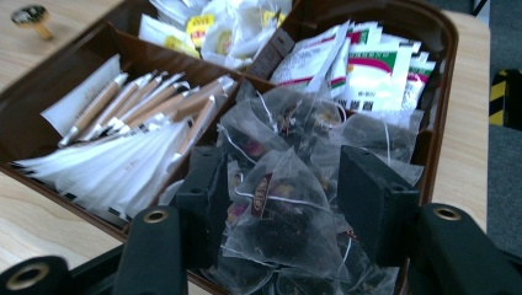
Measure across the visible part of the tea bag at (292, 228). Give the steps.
Real size ≈ 4.6 cm
Edge pixels: (285, 264), (305, 166)
Size in pixels = √((305 − 285)² + (264 − 166)²) = 100 px
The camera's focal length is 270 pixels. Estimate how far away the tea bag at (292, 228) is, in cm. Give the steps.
Distance from the camera = focal length × real size / size in pixels = 270 × 4.6 / 100 = 12.4 cm
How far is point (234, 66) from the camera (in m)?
0.203
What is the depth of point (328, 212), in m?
0.123
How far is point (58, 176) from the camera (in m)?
0.148
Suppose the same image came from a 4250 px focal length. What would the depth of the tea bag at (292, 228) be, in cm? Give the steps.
Distance from the camera = focal length × real size / size in pixels = 4250 × 4.6 / 100 = 195.5 cm
